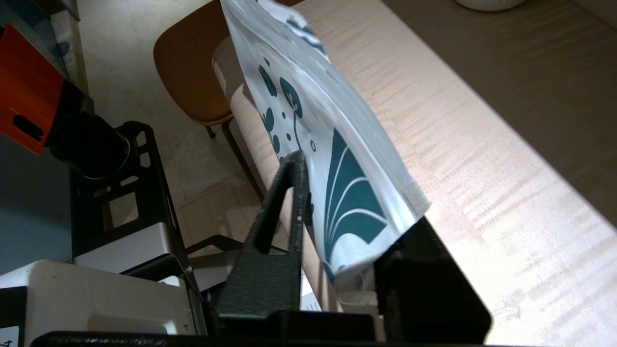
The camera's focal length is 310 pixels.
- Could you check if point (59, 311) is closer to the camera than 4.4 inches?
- No
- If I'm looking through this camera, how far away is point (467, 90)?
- 11 inches
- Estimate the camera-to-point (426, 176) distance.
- 10 inches
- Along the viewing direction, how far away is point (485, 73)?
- 12 inches
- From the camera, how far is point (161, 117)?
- 57 inches
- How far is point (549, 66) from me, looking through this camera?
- 11 inches
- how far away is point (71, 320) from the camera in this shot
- 9 inches
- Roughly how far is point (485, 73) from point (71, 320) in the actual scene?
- 16 inches
